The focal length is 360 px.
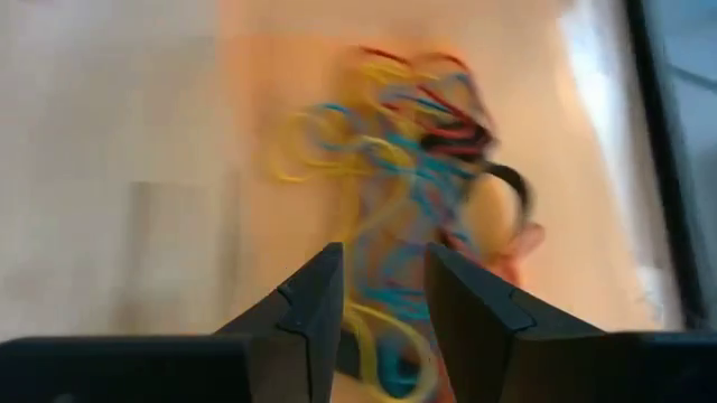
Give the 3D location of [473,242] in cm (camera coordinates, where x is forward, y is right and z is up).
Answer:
(23.0, 7.3, -2.6)

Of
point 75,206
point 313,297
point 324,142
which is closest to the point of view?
point 313,297

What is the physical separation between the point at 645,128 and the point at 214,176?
1.236 feet

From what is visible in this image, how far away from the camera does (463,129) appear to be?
0.734 feet

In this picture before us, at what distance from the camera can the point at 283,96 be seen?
0.676 feet

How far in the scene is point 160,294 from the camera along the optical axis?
165 mm

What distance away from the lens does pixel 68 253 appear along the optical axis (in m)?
0.155

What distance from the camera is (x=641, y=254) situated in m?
0.297

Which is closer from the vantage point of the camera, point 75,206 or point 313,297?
point 313,297

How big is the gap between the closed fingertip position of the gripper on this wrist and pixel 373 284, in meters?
0.090

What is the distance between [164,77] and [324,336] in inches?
6.76

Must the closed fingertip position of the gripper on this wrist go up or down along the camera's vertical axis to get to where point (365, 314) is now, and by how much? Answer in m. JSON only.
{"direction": "down", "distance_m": 0.039}

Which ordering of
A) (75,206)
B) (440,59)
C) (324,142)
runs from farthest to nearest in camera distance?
(440,59)
(324,142)
(75,206)

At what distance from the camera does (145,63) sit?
0.598 ft

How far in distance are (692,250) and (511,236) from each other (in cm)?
18.8

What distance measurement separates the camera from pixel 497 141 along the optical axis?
26.1 centimetres

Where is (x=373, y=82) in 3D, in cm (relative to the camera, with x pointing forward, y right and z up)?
(22.7, 1.0, 7.4)

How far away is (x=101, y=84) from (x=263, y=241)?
10.8 centimetres

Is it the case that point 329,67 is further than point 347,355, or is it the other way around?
point 329,67

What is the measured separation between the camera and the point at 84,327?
0.152 m

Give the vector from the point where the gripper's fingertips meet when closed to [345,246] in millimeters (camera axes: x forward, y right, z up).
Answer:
(89, -17, -6)

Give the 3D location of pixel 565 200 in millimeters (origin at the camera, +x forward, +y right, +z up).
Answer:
(275, 157, 0)

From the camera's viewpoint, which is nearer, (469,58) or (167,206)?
(167,206)

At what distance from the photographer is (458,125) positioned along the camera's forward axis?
0.223 metres

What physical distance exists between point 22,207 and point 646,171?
43.5 cm

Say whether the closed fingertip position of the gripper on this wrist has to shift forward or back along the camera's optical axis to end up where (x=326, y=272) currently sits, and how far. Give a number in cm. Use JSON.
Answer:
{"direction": "back", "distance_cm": 2.7}
